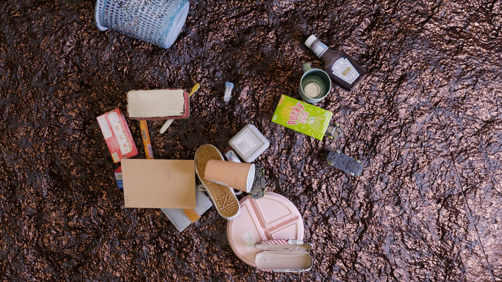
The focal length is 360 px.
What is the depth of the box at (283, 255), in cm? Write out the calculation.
Edge pixels: (255, 259), (312, 259)
True span ≈ 15.9 cm
Apparent span = 312 - 255 = 57 px
Distance from the camera = focal length * true span / apparent span = 360 * 15.9 / 57 = 100.4 cm
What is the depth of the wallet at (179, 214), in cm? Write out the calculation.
Edge pixels: (170, 221), (204, 193)
True span ≈ 12.9 cm
Apparent span = sqrt((204 - 170)^2 + (221 - 193)^2) = 44 px
Distance from the camera = focal length * true span / apparent span = 360 * 12.9 / 44 = 105.5 cm
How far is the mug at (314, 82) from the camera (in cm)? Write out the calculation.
Edge pixels: (308, 62), (309, 103)
True span ≈ 11.4 cm
Apparent span = sqrt((309 - 308)^2 + (103 - 62)^2) = 41 px
Distance from the camera = focal length * true span / apparent span = 360 * 11.4 / 41 = 100.1 cm
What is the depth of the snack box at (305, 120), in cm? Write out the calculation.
Edge pixels: (276, 107), (327, 126)
True span ≈ 15.6 cm
Apparent span = sqrt((327 - 276)^2 + (126 - 107)^2) = 54 px
Distance from the camera = focal length * true span / apparent span = 360 * 15.6 / 54 = 104.0 cm
